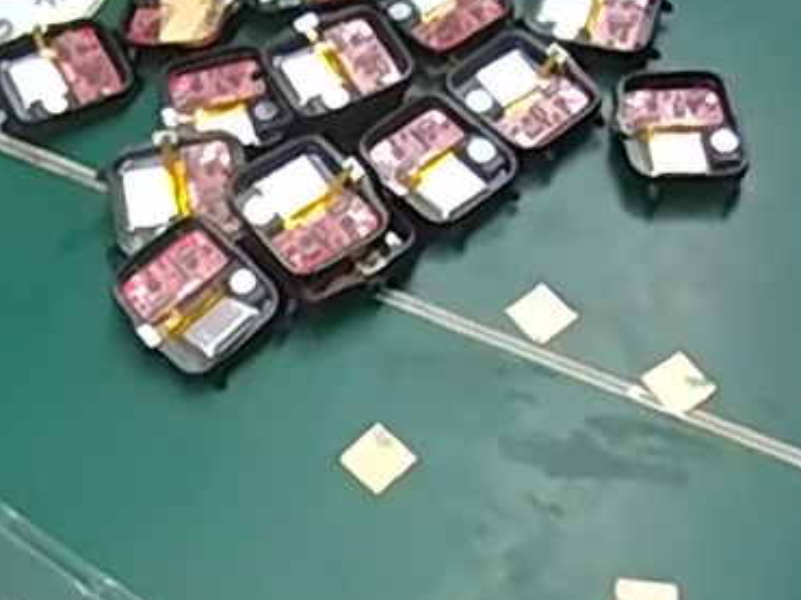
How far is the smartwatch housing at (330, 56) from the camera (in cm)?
42.7
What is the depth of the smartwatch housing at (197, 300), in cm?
38.5
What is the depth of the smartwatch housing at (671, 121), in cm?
41.5
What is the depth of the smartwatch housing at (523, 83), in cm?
42.4
